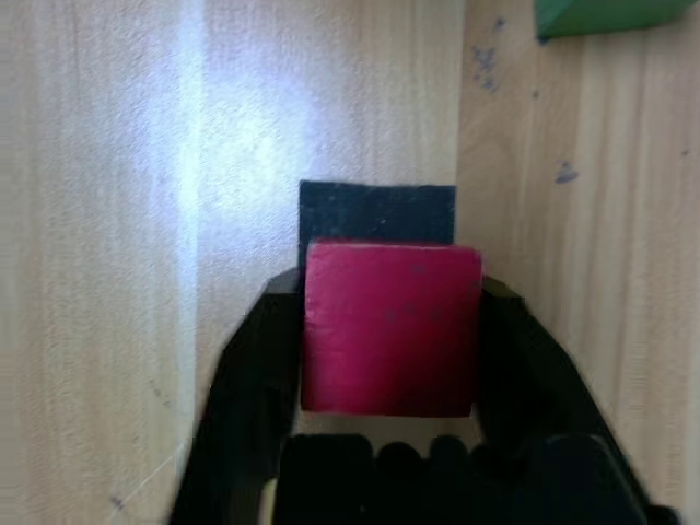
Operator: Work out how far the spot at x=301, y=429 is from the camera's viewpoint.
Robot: I'd say 14.5 cm.
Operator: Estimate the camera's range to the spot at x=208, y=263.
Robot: Around 13.3 cm.
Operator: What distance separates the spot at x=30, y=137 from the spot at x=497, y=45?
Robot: Best guess: 14.5 cm.
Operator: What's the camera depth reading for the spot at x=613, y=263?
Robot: Roughly 13.5 cm from the viewpoint.
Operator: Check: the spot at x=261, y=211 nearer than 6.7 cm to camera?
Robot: no
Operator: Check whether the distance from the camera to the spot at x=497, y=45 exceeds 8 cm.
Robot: yes
